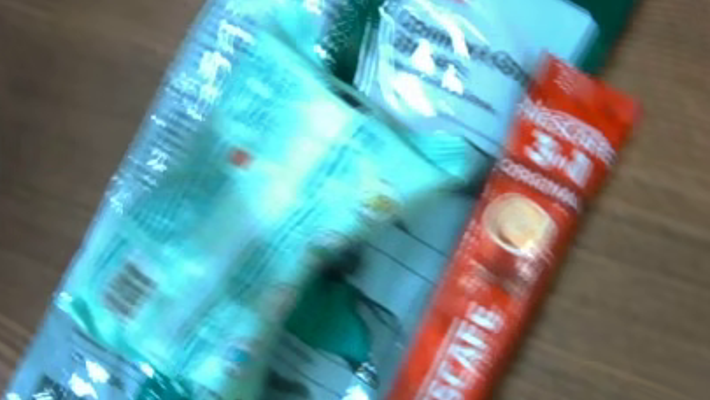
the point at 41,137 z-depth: 26.0 cm.
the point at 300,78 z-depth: 16.4 cm.
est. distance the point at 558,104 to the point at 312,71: 7.3 cm.
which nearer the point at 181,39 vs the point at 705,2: The point at 705,2.
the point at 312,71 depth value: 16.5 cm.
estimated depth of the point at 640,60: 17.2 cm.
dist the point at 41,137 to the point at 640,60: 24.2 cm.
